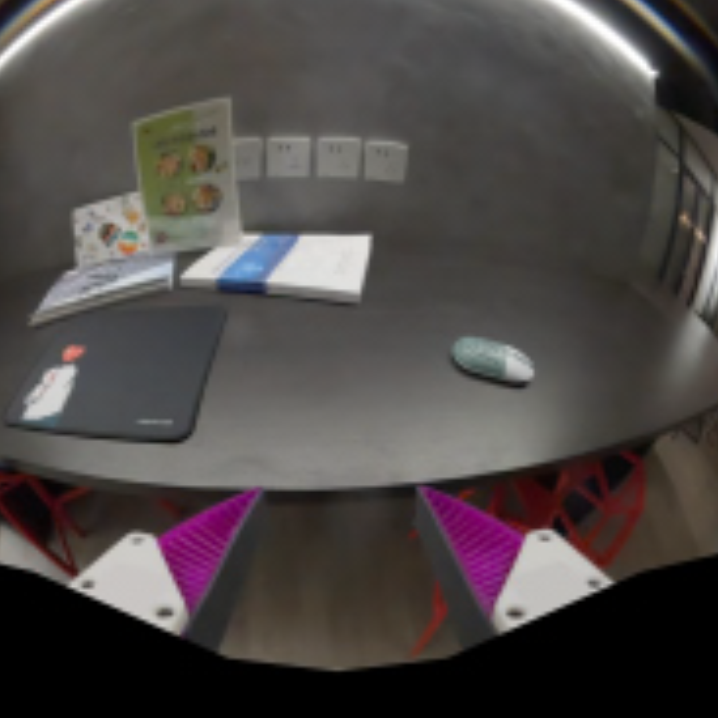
Measured from the camera, the farther of the surface at column 531, row 225 and the surface at column 547, row 457 is the surface at column 531, row 225.
Of the surface at column 284, row 610 and the surface at column 315, row 566, nearest the camera position is the surface at column 284, row 610.
In camera coordinates, the surface at column 347, row 115 has a depth of 57 centimeters.
